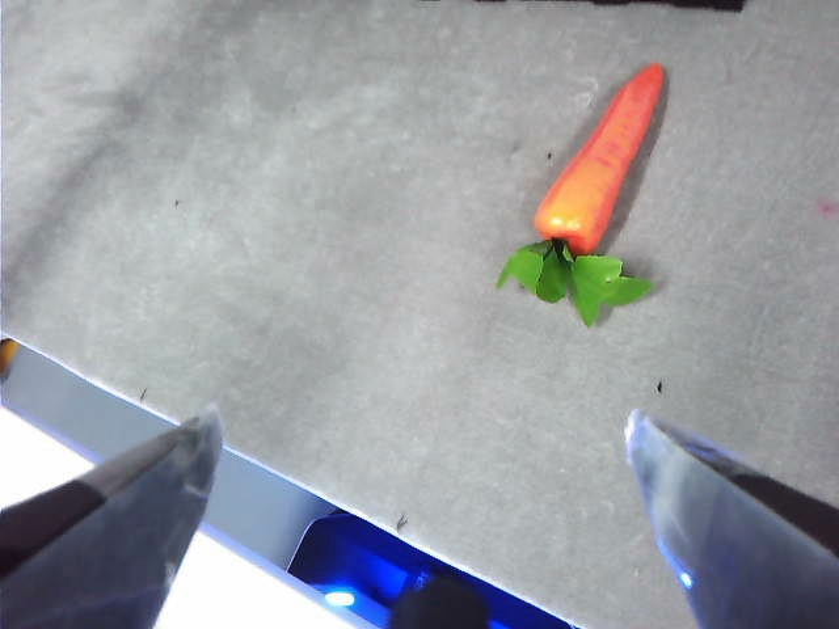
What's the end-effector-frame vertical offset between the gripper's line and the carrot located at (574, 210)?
0.6cm up

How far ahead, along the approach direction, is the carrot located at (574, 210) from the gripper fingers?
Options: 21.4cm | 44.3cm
21.4cm

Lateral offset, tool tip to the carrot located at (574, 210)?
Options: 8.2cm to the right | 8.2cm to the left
8.2cm to the right

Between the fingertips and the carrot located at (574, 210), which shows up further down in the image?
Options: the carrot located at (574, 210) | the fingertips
the fingertips

